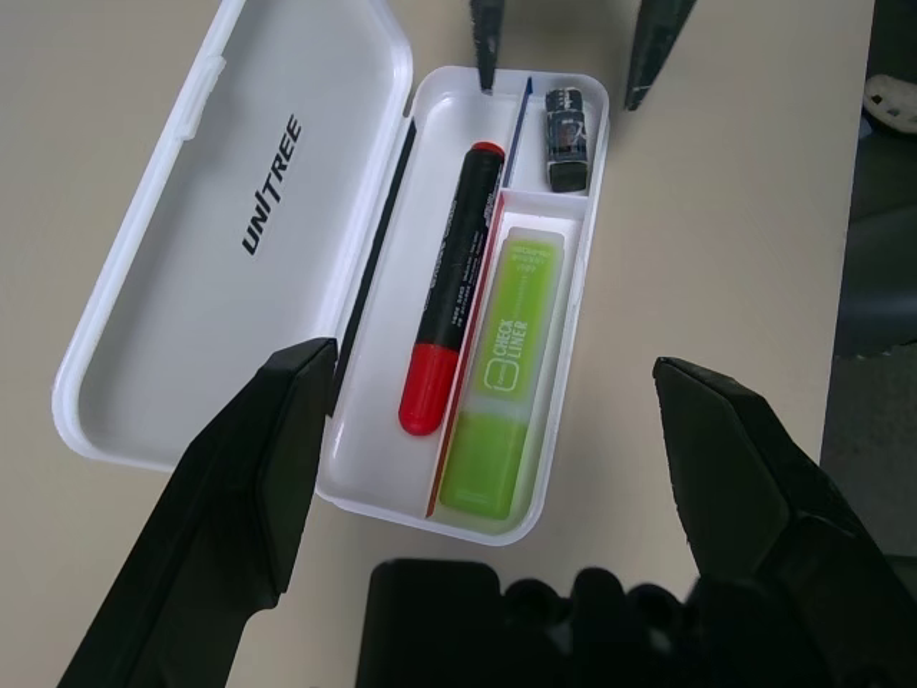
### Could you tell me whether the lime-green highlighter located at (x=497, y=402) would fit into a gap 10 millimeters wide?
No

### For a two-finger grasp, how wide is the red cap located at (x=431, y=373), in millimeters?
~16 millimeters

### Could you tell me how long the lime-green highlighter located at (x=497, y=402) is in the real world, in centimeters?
~11.3 centimeters

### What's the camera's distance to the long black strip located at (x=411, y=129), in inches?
~10.1 inches

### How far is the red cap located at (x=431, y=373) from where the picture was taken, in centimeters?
~21.3 centimeters

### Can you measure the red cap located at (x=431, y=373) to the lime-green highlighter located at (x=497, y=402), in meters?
~0.027 meters

